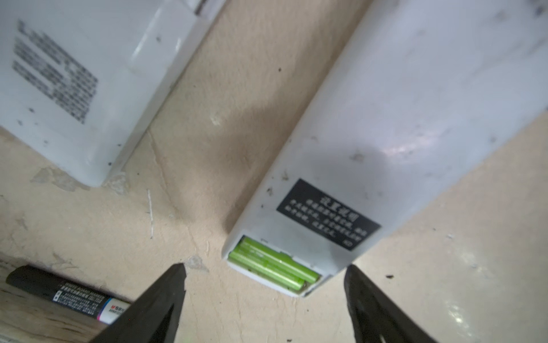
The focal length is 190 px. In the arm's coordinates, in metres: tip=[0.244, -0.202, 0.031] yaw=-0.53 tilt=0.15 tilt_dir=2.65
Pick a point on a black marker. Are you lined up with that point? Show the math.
Black marker: at (58, 292)
Spot straight below the gripper: (261, 274)
Offset right in the image ≈ -0.174 m
Offset up in the image ≈ -0.075 m
Image right, in the arm's axes = (cos(yaw), sin(yaw)) = (cos(-0.53), sin(-0.53)) = (0.863, -0.506)
Image up, in the arm's axes = (-sin(yaw), cos(yaw)) = (0.506, 0.863)
Move = offset right × image right + offset up × image up = -0.174 × (0.863, -0.506) + (-0.075) × (0.506, 0.863) = (-0.188, 0.023) m
Goal = tip + move = (0.244, -0.202) + (-0.188, 0.023) = (0.056, -0.179) m
Distance to move = √((-0.188)² + 0.023²) = 0.189 m
Lined up (within 0.02 m)? 0.189 ≥ 0.02, so no
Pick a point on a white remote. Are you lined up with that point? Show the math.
White remote: at (400, 103)
Spot straight below the gripper: (261, 274)
Offset right in the image ≈ 0.040 m
Offset up in the image ≈ 0.078 m
Image right, in the arm's axes = (cos(yaw), sin(yaw)) = (cos(-0.53), sin(-0.53)) = (0.863, -0.506)
Image up, in the arm's axes = (-sin(yaw), cos(yaw)) = (0.506, 0.863)
Move = offset right × image right + offset up × image up = 0.040 × (0.863, -0.506) + 0.078 × (0.506, 0.863) = (0.074, 0.047) m
Goal = tip + move = (0.244, -0.202) + (0.074, 0.047) = (0.318, -0.155) m
Distance to move = √(0.074² + 0.047²) = 0.088 m
Lined up (within 0.02 m)? 0.088 ≥ 0.02, so no
